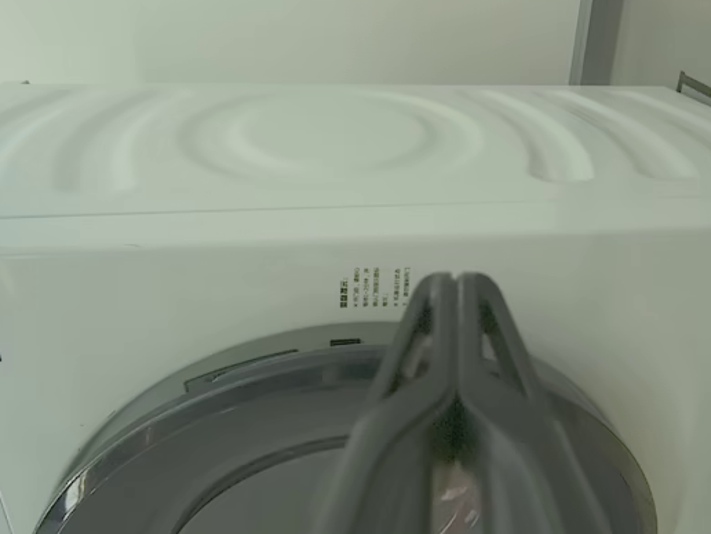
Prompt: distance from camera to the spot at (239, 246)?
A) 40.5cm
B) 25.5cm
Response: A) 40.5cm

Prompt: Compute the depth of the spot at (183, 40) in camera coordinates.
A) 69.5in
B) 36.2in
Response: B) 36.2in

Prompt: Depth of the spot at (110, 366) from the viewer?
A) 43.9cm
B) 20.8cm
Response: A) 43.9cm

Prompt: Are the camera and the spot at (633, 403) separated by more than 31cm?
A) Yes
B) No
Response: A) Yes

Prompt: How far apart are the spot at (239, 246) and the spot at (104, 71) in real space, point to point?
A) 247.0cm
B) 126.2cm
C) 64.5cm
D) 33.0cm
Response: C) 64.5cm

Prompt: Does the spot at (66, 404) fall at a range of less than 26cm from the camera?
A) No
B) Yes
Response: A) No

